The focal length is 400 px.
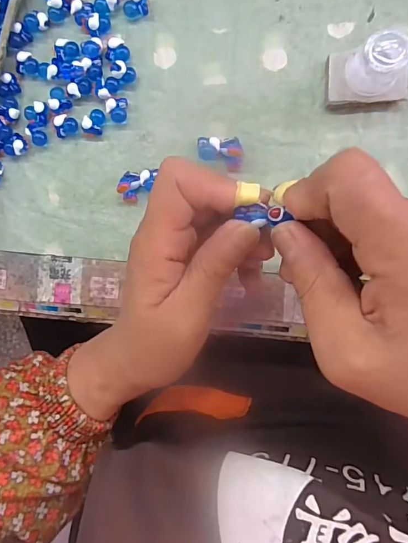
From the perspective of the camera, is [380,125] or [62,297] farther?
[62,297]

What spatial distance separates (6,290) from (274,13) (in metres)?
0.296

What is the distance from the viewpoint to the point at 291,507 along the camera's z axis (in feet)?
0.757

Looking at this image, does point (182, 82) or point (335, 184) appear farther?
point (182, 82)

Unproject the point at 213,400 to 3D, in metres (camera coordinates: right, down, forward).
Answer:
(0.005, 0.100, 0.334)

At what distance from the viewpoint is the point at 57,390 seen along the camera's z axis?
24.5 cm

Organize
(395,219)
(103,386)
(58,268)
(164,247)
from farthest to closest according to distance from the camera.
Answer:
1. (58,268)
2. (103,386)
3. (164,247)
4. (395,219)

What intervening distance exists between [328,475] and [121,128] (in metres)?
0.276

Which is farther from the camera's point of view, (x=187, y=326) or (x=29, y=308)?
(x=29, y=308)

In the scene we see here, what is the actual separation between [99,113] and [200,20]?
10.3 cm

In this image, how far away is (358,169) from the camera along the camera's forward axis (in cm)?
15.0

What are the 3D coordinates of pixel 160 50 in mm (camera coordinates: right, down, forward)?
(-34, -169, 290)

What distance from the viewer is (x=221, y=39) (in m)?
0.286

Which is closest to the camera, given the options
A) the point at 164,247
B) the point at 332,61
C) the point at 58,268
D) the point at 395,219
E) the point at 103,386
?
the point at 395,219

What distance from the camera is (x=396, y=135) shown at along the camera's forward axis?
0.286m

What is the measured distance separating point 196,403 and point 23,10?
343 mm

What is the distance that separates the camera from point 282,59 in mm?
284

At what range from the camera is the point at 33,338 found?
1.484 feet

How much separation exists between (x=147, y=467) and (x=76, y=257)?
0.510ft

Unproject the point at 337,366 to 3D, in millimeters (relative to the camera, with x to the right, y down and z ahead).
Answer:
(53, 38, 176)

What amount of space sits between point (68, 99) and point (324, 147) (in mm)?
195

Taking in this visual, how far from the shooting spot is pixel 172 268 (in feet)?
0.681

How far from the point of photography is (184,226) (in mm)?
203
